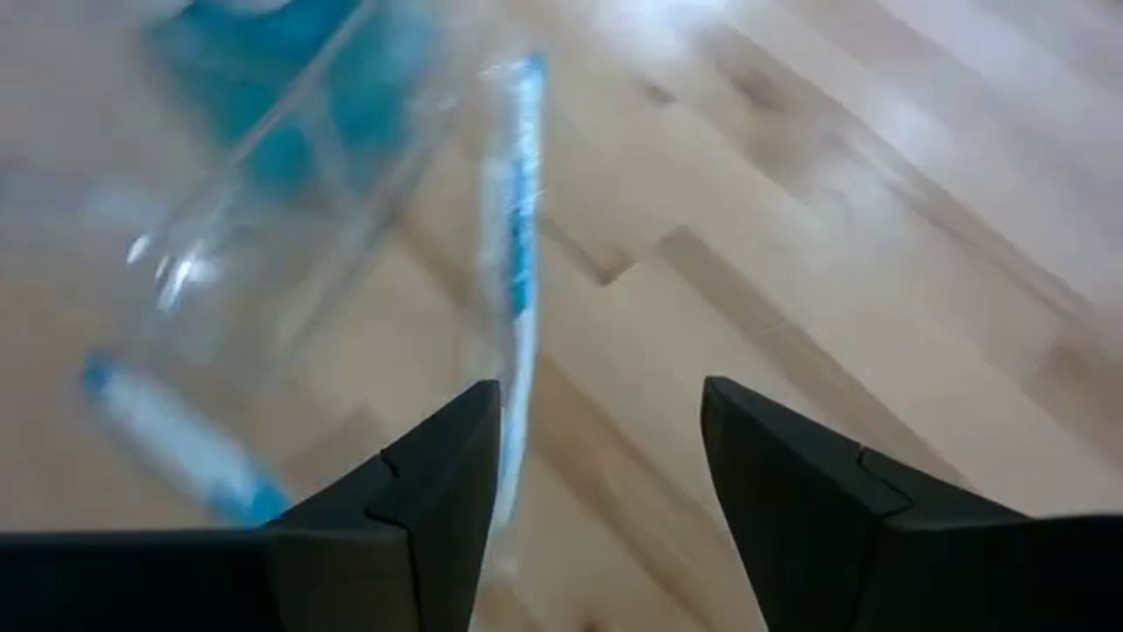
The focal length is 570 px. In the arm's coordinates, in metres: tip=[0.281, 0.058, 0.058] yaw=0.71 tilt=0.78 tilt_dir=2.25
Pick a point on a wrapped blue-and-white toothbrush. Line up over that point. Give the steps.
Wrapped blue-and-white toothbrush: pixel (515, 264)
Spot straight below the gripper: (585, 469)
Error right in the image ≈ -0.023 m
Error up in the image ≈ 0.071 m
Image right, in the arm's axes = (cos(yaw), sin(yaw)) = (cos(0.71), sin(0.71)) = (0.758, 0.652)
Image up, in the arm's axes = (-sin(yaw), cos(yaw)) = (-0.652, 0.758)
Move = error right × image right + error up × image up = -0.023 × (0.758, 0.652) + 0.071 × (-0.652, 0.758) = (-0.064, 0.039) m
Goal = tip + move = (0.281, 0.058) + (-0.064, 0.039) = (0.217, 0.097) m
Length of the move = √((-0.064)² + 0.039²) = 0.075 m
Already lined up (within 0.02 m)? 0.075 ≥ 0.02, so no
